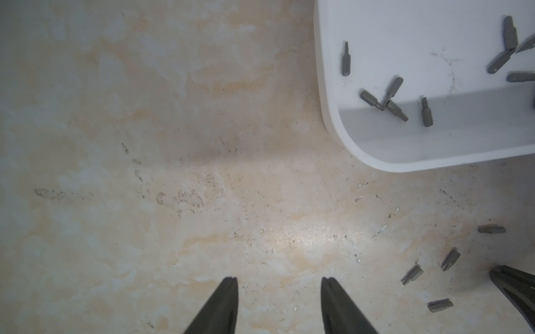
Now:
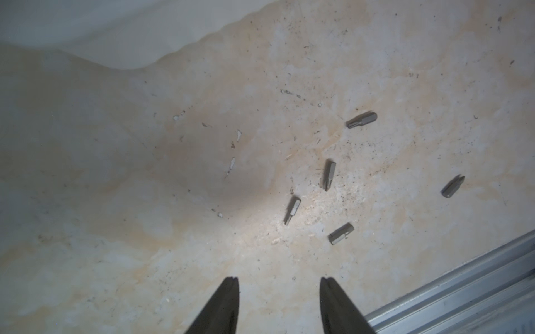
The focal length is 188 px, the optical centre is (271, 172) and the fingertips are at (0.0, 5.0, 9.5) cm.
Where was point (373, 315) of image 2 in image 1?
out of view
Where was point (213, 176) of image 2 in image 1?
[366, 232]
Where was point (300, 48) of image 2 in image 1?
[466, 165]
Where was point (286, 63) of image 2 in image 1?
[452, 173]
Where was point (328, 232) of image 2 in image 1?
[430, 300]
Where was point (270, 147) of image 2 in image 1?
[415, 226]
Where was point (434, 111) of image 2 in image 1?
out of view
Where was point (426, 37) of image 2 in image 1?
out of view
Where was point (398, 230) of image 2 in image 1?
[483, 318]
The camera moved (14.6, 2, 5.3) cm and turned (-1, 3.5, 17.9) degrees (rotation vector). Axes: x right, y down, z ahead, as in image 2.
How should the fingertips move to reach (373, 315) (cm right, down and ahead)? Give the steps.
Match in image 1: out of view, so can't triangulate
Depth ≈ 19.3 cm
Right of the camera ≈ 10.5 cm
Down from the camera ≈ 13.8 cm
Offset = (right, down, depth) - fingertips = (10.5, 13.8, 19.3) - (0.0, 5.0, 9.5) = (10.5, 8.8, 9.8) cm
Would closing now pinch that exact spot? no
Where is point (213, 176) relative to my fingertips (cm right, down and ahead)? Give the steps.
Match in image 1: (366, 232)
Lens distortion: small
Without the rotation = (366, 232) rotated by (1, -3.5, -17.9) degrees = (365, 198)
Shift in x = 365 - 213 = 152 px
Pixels from centre = 365 - 271 = 94 px
Depth = (focal length · move right - pixels from centre · move ahead) / shift = (188 · 14.6 - 94 · 5.3) / 152 = (2744.8 - 498.2) / 152 = 2246.6 / 152 = 14.8 cm
Right of the camera = (x - centre x) · depth / focal length = (213 - 271) · 14.8 / 188 = -4.6 cm
Down from the camera = (y - centre y) · depth / focal length = (176 - 172) · 14.8 / 188 = 0.3 cm
Offset = (right, down, depth) - fingertips = (-4.6, 0.3, 14.8) - (0.0, 5.0, 9.5) = (-4.6, -4.7, 5.3) cm
Would closing now pinch that exact spot? no
